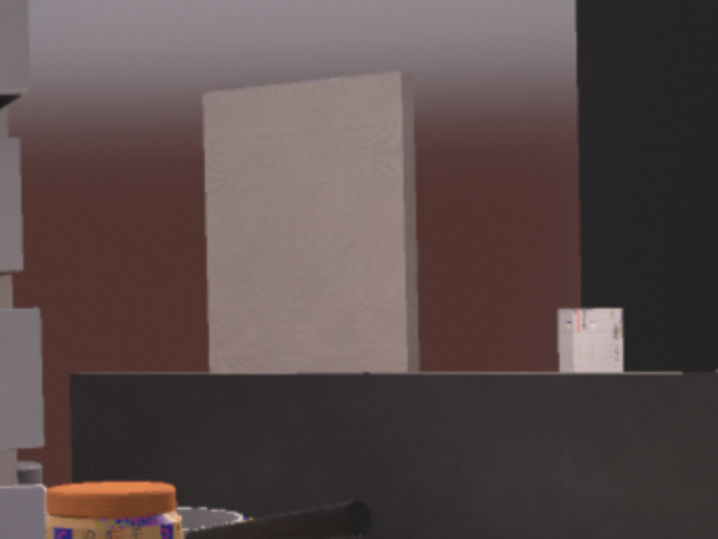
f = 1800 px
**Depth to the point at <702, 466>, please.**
1.42 m

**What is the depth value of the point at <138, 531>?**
1.05 m

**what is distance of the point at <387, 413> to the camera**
1.55 m

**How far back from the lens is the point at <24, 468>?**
1.33 m

